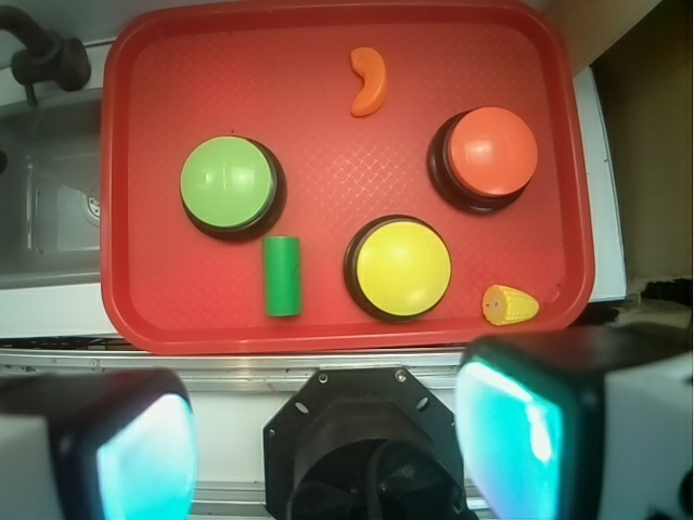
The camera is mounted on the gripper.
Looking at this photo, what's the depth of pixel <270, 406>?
29.4 centimeters.

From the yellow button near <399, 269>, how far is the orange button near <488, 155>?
11.4 centimeters.

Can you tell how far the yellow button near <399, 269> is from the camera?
27.3 centimeters.

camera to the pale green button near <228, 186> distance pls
28.1 centimeters.

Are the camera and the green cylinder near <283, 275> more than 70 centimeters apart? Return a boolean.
False

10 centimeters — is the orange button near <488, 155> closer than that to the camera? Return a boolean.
False

